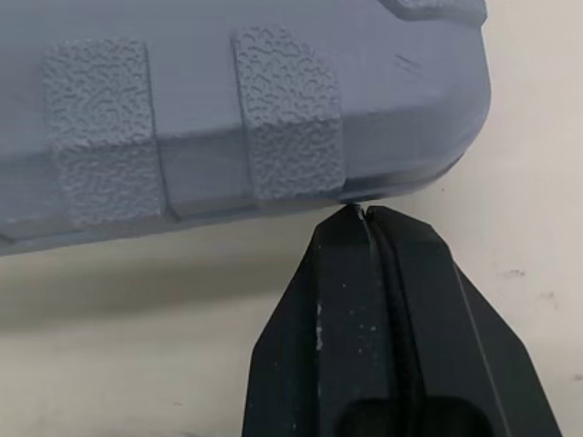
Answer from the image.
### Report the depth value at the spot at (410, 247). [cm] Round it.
Roughly 7 centimetres.

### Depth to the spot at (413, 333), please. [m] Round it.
Roughly 0.06 metres.

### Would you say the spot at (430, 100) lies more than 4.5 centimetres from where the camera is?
Yes.

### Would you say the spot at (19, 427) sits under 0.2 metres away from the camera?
Yes.

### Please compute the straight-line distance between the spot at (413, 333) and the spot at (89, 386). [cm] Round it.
Roughly 8 centimetres.

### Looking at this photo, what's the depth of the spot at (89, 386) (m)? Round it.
Roughly 0.12 metres.

